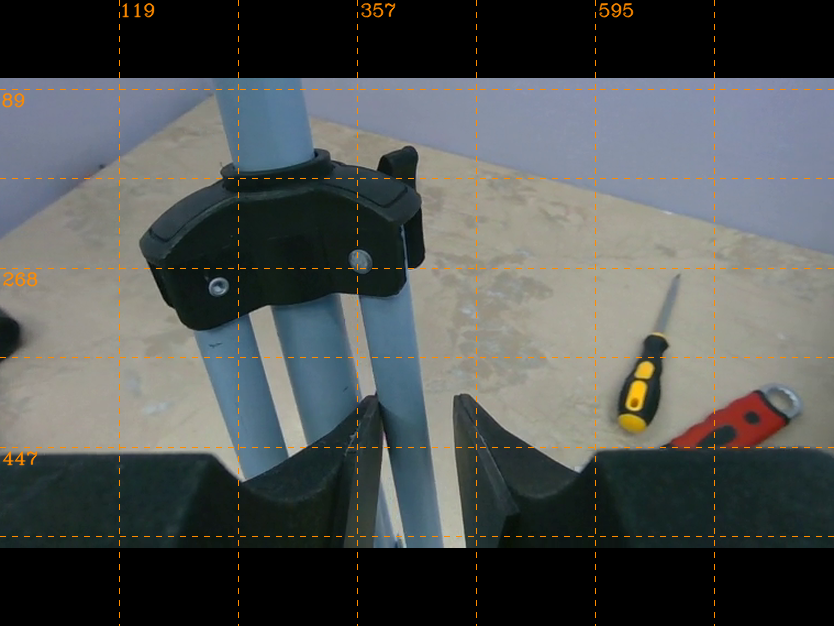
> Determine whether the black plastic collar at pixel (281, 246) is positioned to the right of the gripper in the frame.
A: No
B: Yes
A: No
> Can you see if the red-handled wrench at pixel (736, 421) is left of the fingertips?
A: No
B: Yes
A: No
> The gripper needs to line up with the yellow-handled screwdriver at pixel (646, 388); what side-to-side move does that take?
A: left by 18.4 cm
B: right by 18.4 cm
B: right by 18.4 cm
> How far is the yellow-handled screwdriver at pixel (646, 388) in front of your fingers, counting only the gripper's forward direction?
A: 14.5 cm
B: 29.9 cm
A: 14.5 cm
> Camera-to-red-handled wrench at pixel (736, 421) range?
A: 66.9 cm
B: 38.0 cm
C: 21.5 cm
B: 38.0 cm
